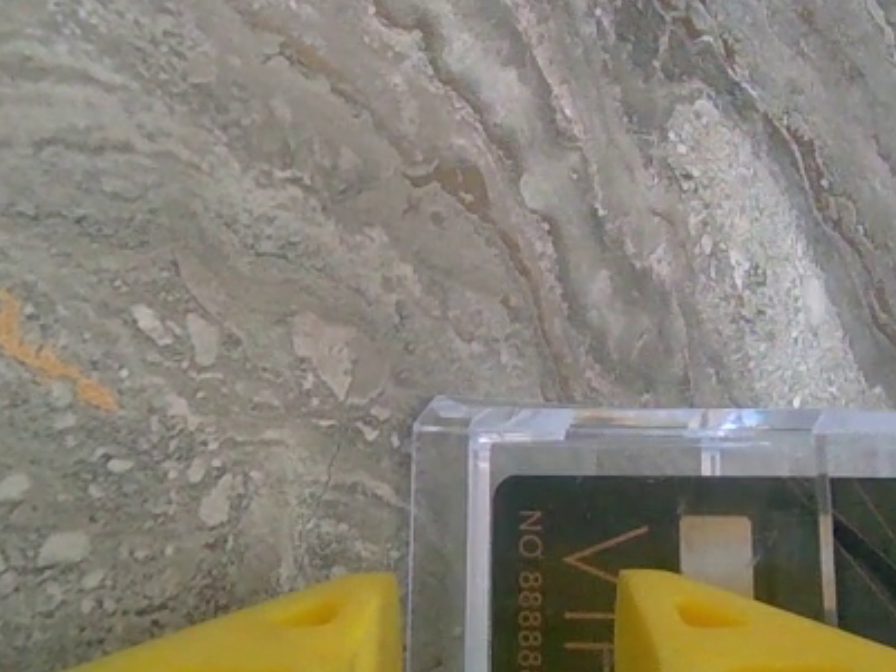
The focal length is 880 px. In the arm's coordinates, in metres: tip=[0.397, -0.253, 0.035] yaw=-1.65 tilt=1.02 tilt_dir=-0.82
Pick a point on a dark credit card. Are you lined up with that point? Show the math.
Dark credit card: pixel (742, 534)
Spot straight below the gripper: (387, 604)
Offset right in the image ≈ 0.024 m
Offset up in the image ≈ 0.008 m
Image right, in the arm's axes = (cos(yaw), sin(yaw)) = (cos(-1.65), sin(-1.65)) = (-0.079, -0.997)
Image up, in the arm's axes = (-sin(yaw), cos(yaw)) = (0.997, -0.079)
Move = offset right × image right + offset up × image up = 0.024 × (-0.079, -0.997) + 0.008 × (0.997, -0.079) = (0.006, -0.025) m
New position = tip + move = (0.397, -0.253) + (0.006, -0.025) = (0.403, -0.278) m
Distance to move = √(0.006² + (-0.025)²) = 0.026 m
Lined up (within 0.02 m)? 0.026 ≥ 0.02, so no
